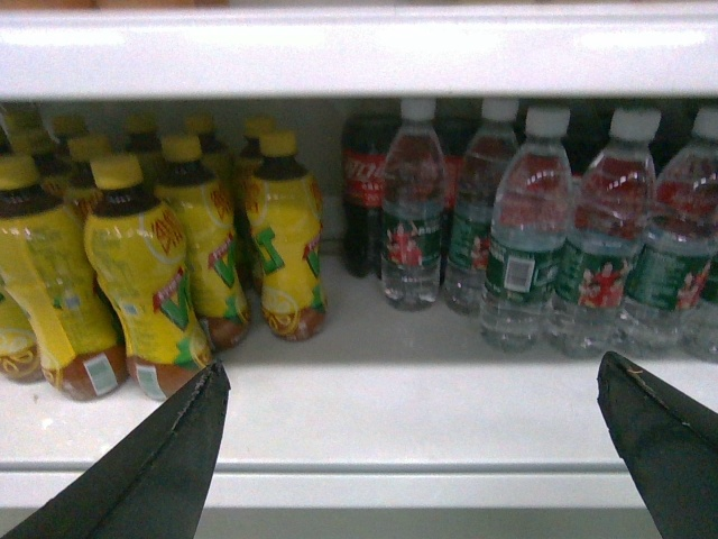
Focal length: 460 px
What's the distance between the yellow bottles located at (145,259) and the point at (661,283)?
Approx. 41.8 cm.

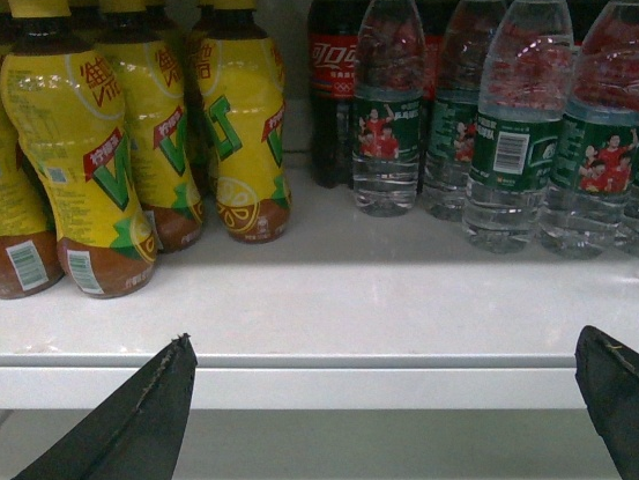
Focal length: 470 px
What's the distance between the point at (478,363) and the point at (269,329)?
Approx. 14.0 cm.

